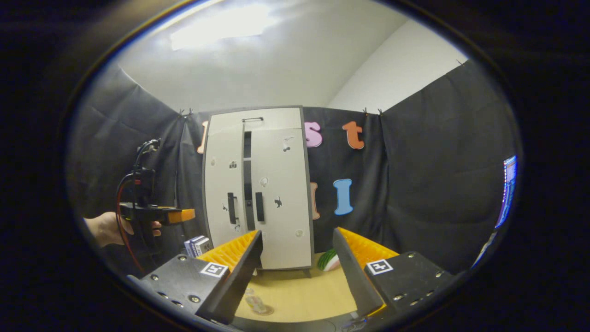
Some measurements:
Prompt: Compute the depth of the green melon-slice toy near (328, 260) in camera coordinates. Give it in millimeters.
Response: 736 mm

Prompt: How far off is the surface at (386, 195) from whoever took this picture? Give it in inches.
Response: 42.8 in

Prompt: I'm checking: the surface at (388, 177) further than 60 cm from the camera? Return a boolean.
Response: true

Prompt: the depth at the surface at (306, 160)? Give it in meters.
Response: 0.719 m

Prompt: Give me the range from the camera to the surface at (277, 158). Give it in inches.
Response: 27.6 in

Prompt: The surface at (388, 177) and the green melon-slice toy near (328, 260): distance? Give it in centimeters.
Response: 91.6 cm

